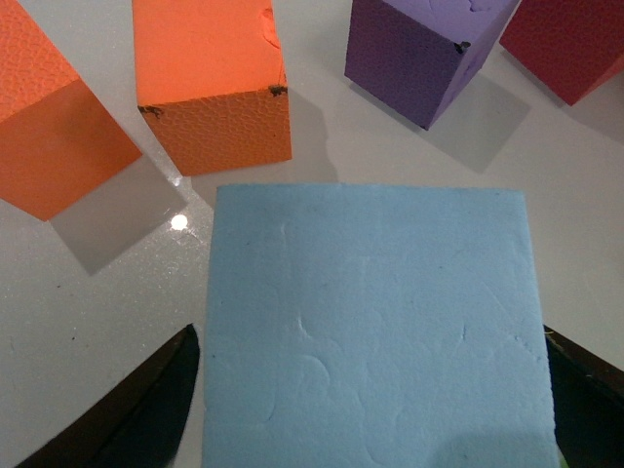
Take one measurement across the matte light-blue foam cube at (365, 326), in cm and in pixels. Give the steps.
Actual size ≈ 5.9 cm
Edge pixels: (207, 326), (541, 326)
Size in the image = 541 - 207 = 334 px
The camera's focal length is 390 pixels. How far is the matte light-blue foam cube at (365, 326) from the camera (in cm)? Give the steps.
Distance from the camera = focal length × actual size / size in the image = 390 × 5.9 / 334 = 6.9 cm
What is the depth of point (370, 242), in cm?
7.2
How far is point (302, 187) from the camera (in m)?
0.075
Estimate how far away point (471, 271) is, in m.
0.071
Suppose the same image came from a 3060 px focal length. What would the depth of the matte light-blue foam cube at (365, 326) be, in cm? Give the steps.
Distance from the camera = focal length × actual size / size in the image = 3060 × 5.9 / 334 = 54.1 cm
